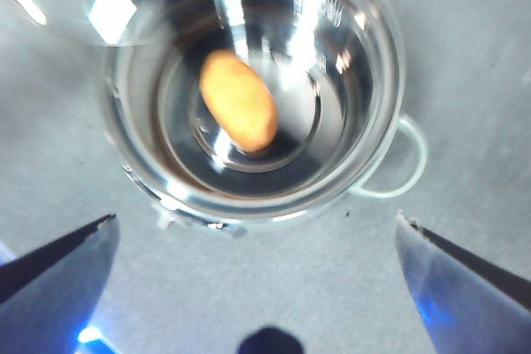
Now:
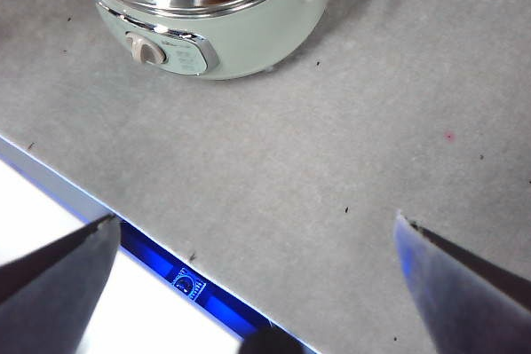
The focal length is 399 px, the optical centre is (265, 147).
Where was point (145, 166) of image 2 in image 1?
[153, 308]
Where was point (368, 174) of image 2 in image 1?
[387, 350]
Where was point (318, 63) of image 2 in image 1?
[347, 214]
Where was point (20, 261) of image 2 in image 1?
on the gripper
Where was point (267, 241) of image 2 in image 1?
out of view
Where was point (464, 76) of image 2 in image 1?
[499, 253]
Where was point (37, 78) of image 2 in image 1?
[48, 191]
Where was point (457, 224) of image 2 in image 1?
out of view
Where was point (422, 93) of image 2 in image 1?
hidden
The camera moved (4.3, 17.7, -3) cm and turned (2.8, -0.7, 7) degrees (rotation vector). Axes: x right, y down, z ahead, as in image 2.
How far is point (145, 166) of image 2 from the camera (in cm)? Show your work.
Match in image 1: (153, 308)
Lens distortion: small
With the camera's turn undone = (153, 308) rotated by (-2.8, 0.7, -7) degrees = (178, 343)
Parallax in y = 343 - 166 = 177 px
Pixels from centre = 343 - 147 = 196 px
Depth = (focal length × move down - pixels from centre × move ahead) / parallax = (399 × 17.7 - 196 × (-3)) / 177 = (7062.3 - (-588)) / 177 = 7650.3 / 177 = 43.2 cm
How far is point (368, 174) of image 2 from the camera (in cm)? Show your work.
Match in image 1: (387, 350)
Lens distortion: small
With the camera's turn undone = (387, 350) rotated by (-2.8, 0.7, -7) degrees = (421, 359)
Parallax in y = 359 - 174 = 185 px
Pixels from centre = 359 - 147 = 212 px
Depth = (focal length × move down - pixels from centre × move ahead) / parallax = (399 × 17.7 - 212 × (-3)) / 185 = (7062.3 - (-636)) / 185 = 7698.3 / 185 = 41.6 cm
